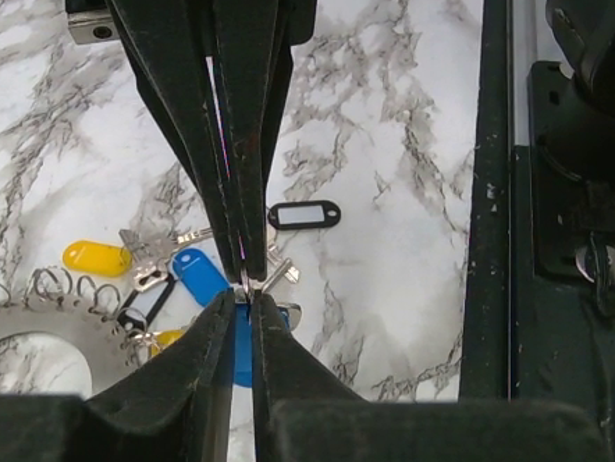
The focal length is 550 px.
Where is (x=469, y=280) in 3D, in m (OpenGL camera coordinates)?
(0.098, -0.030, -0.338)

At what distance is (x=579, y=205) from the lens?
360 millimetres

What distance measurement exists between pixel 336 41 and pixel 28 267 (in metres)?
0.311

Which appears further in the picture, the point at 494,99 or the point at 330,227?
the point at 494,99

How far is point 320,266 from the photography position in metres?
0.343

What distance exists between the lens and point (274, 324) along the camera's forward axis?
0.119 m

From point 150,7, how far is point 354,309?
0.237 meters

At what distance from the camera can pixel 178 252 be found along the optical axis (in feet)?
1.141

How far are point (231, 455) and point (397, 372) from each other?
100 millimetres

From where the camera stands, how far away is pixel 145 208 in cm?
37.2

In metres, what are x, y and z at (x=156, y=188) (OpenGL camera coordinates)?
(-0.108, 0.030, -0.382)

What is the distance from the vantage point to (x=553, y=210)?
35.9 centimetres

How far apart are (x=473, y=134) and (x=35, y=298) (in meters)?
0.323

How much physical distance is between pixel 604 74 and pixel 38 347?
1.124ft

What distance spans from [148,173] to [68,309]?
0.117 metres

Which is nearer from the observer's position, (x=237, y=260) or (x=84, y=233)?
(x=237, y=260)

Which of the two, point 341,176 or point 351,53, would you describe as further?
point 351,53

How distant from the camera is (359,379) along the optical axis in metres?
0.300

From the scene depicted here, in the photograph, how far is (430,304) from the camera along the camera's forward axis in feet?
1.074

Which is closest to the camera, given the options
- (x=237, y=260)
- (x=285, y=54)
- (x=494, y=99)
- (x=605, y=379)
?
(x=237, y=260)

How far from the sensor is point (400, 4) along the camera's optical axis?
50.8 cm

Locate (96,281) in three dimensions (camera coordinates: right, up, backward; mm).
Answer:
(-134, -32, -336)

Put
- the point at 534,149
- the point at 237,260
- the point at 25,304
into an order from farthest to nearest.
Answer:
the point at 534,149 → the point at 25,304 → the point at 237,260
